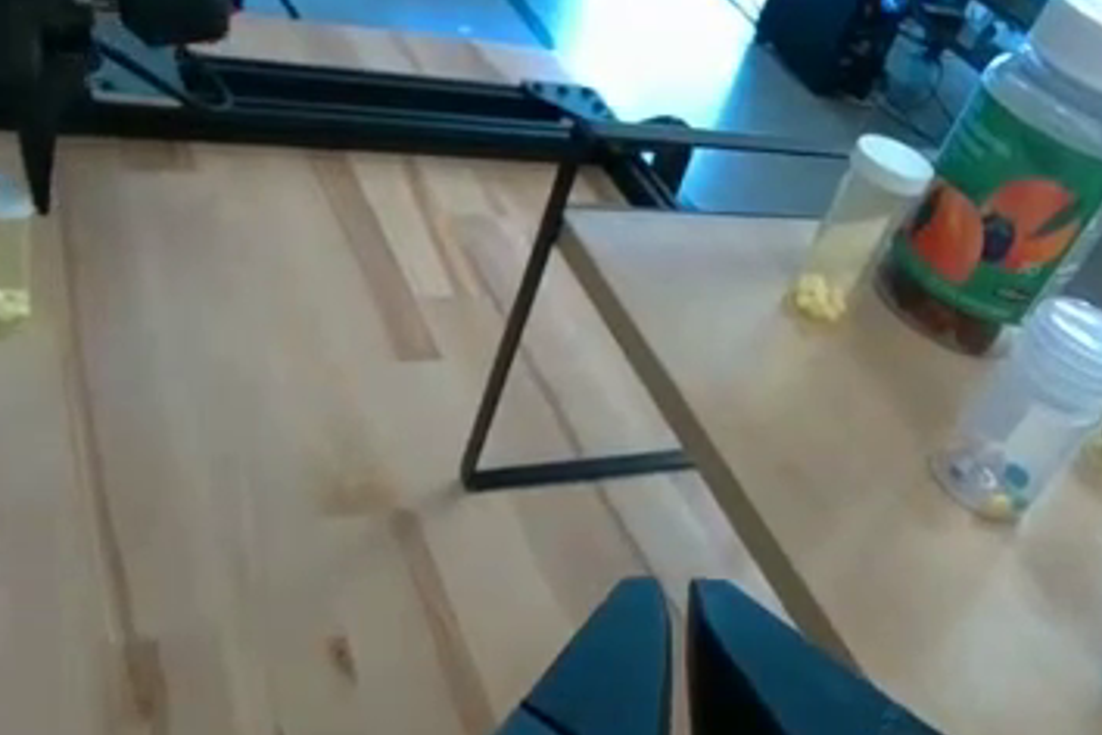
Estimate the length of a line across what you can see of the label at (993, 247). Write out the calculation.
True span ≈ 6.3 cm
Opposite edges: (960, 309), (1053, 139)
Span in pixels = √((1053 - 960)² + (309 - 139)²) = 194 px
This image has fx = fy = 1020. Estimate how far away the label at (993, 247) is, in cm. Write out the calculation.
Depth = focal length × true span / span in pixels = 1020 × 6.3 / 194 = 33.1 cm
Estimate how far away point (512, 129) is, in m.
0.677
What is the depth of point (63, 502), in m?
0.383
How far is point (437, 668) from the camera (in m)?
0.381
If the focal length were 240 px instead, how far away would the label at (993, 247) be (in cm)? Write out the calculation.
Depth = focal length × true span / span in pixels = 240 × 6.3 / 194 = 7.8 cm
